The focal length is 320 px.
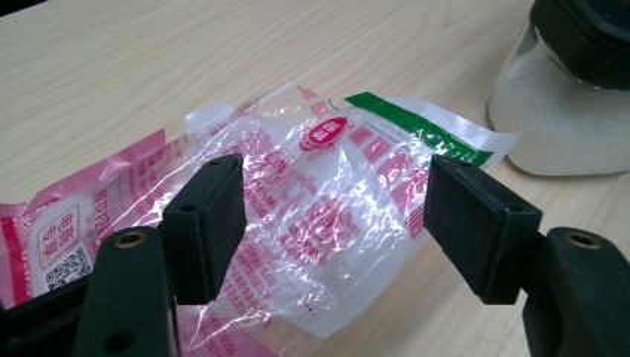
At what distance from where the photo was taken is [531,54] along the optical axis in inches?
6.78

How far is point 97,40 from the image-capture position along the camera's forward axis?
0.304m

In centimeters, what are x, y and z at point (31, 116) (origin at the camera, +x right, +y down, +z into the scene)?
(-21.5, -4.7, 24.3)

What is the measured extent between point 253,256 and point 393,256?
0.059m

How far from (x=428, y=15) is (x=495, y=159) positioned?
22.6cm

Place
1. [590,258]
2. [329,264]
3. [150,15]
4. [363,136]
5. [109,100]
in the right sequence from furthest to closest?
1. [150,15]
2. [109,100]
3. [363,136]
4. [329,264]
5. [590,258]

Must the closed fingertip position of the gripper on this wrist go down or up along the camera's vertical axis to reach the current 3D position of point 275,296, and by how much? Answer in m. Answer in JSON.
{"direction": "down", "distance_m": 0.046}

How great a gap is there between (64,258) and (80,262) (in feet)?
0.051

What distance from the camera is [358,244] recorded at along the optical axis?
13.4 cm

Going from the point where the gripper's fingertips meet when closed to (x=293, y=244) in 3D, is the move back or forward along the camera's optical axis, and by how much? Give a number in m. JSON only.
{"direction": "forward", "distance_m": 0.027}

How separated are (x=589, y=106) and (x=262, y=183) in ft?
0.522

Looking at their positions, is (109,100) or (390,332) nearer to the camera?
(390,332)

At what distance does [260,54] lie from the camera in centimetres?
27.8

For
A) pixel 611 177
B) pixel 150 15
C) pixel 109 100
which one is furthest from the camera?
pixel 150 15

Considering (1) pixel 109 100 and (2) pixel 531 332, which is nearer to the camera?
(2) pixel 531 332

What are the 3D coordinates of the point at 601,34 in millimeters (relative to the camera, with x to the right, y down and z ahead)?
(114, -57, 128)

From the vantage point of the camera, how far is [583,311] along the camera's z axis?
52 mm

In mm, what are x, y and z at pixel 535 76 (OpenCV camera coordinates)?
(115, -54, 167)

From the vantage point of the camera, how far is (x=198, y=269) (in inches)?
2.92

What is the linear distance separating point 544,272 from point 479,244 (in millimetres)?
15

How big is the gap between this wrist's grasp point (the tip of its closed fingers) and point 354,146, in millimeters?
51

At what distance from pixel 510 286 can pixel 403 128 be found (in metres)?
0.094

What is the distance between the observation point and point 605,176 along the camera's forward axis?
189 millimetres

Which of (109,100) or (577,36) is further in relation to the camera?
(109,100)

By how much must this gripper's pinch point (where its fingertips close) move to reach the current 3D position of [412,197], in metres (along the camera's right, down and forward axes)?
(0.032, 0.006, 0.027)

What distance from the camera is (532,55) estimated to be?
0.559 feet

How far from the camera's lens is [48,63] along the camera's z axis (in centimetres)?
28.5
